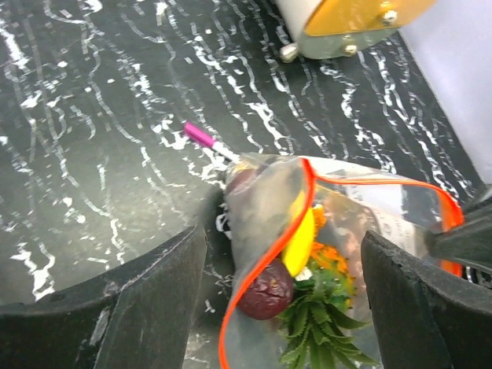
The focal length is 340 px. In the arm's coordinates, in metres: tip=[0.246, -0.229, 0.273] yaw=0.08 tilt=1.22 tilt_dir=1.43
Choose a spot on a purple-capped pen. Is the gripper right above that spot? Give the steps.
Purple-capped pen: at (203, 138)
Spot straight below the gripper: (163, 267)
Gap right in the picture ≈ 0.029 m
Gap up in the picture ≈ 0.155 m
Picture right, in the arm's axes = (cos(yaw), sin(yaw)) = (cos(0.08), sin(0.08)) = (0.997, 0.080)
Picture up, in the arm's axes = (-sin(yaw), cos(yaw)) = (-0.080, 0.997)
Move = gap right × picture right + gap up × picture up = 0.029 × (0.997, 0.080) + 0.155 × (-0.080, 0.997) = (0.017, 0.157) m
Goal = tip + move = (0.246, -0.229) + (0.017, 0.157) = (0.263, -0.072) m
Length of the move = √(0.017² + 0.157²) = 0.158 m
Lined up (within 0.02 m)? 0.158 ≥ 0.02, so no
